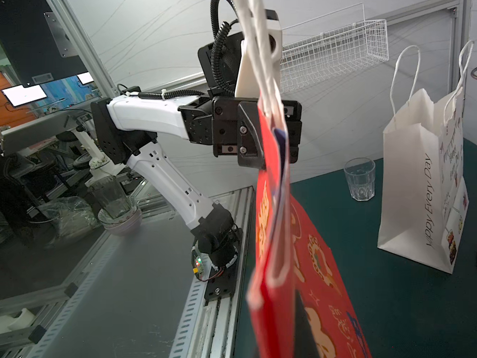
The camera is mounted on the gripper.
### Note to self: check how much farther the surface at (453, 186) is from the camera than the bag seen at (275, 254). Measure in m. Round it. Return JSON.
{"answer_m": 0.33}

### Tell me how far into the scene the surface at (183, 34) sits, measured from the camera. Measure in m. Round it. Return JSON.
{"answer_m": 0.69}

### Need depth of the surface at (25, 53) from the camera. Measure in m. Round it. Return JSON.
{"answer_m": 0.77}

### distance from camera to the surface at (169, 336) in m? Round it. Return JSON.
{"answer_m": 0.55}

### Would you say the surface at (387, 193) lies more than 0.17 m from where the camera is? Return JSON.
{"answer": true}

